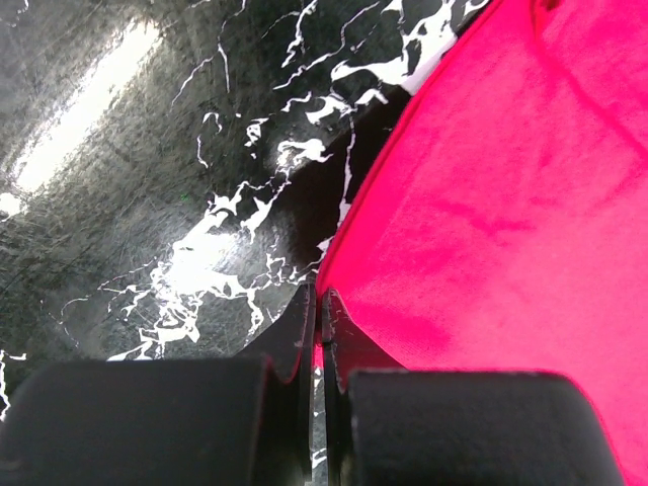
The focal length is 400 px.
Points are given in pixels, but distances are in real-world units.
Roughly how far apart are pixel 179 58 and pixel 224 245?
0.080 m

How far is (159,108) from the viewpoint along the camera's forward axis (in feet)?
0.507

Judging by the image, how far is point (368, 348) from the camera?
90 millimetres

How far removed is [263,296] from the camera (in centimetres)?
20.1

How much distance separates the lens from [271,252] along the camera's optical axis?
0.629 ft

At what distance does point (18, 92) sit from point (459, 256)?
20.0 centimetres

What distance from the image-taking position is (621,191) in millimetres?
209

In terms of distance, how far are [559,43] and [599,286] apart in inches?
5.45

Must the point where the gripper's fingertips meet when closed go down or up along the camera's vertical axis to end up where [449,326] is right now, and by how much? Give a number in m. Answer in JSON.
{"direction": "down", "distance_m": 0.024}

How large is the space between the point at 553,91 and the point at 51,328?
260 mm

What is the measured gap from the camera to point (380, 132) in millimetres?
179

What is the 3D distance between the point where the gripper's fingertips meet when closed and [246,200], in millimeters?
60

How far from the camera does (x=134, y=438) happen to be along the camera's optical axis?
0.098 ft

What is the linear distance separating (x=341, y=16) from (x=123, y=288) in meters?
0.151

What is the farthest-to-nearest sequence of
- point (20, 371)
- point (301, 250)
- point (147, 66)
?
point (301, 250) > point (147, 66) > point (20, 371)

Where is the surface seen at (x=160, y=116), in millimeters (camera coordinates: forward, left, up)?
(156, 66, 52)

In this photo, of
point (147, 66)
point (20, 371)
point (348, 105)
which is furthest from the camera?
point (348, 105)

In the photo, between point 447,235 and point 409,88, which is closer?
point 409,88

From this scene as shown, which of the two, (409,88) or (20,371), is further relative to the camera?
(409,88)

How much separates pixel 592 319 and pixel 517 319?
0.055 metres

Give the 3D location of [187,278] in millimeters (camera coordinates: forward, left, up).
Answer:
(187, 65, -15)

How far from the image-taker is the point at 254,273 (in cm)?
19.4

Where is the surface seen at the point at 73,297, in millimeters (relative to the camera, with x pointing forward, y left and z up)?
(178, 115, -23)

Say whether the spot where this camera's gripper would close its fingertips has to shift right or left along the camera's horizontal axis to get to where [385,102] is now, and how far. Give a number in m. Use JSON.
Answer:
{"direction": "right", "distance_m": 0.028}

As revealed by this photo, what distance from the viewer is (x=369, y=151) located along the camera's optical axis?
182 mm

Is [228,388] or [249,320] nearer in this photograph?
[228,388]

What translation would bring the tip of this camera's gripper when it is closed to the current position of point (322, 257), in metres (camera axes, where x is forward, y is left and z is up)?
(0.050, 0.000, 0.014)
